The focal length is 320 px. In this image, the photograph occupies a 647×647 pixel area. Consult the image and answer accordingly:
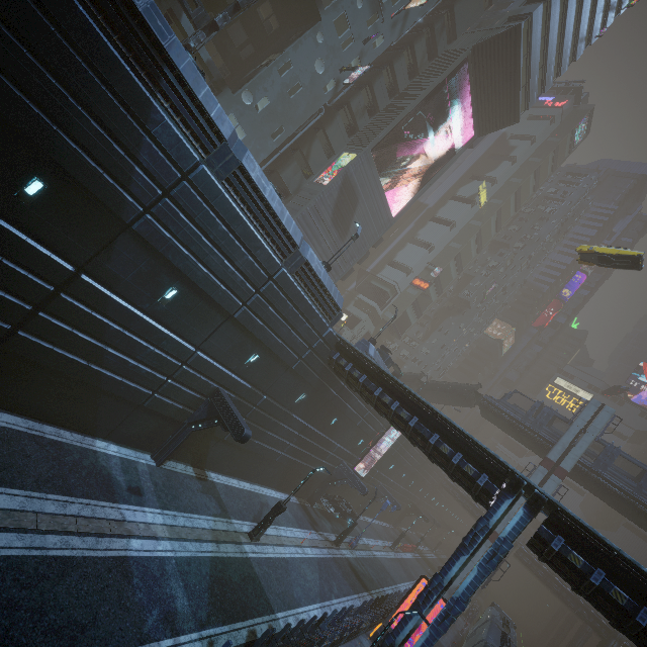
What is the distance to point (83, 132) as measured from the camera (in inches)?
392

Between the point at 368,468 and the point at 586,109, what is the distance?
7944cm

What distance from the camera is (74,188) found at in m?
10.6

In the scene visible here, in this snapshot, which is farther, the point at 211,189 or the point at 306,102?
the point at 306,102

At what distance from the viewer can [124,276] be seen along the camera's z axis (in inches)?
499

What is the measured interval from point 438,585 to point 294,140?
30344 mm

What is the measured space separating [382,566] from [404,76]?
48693 mm

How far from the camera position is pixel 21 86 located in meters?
8.84

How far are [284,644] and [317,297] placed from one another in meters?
16.3

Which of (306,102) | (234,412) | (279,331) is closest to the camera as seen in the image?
(234,412)

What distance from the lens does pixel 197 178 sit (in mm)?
12422

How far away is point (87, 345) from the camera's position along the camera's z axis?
12.8 metres

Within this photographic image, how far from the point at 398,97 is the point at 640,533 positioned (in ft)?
335

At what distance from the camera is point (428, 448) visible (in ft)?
54.1

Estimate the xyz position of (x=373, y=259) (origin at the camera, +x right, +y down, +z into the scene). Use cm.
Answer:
(959, -1230, 6200)

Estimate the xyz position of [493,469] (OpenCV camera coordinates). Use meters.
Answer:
(7.61, 6.53, 14.46)

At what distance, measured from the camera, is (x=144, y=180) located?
450 inches

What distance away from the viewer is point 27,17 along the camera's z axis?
8.36 m

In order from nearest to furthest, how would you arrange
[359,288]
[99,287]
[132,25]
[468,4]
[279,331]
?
[132,25]
[99,287]
[279,331]
[468,4]
[359,288]

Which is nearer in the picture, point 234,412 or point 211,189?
point 211,189

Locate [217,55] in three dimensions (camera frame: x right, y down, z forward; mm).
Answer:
(-8159, -20729, 24984)

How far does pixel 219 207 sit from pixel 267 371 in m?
10.0
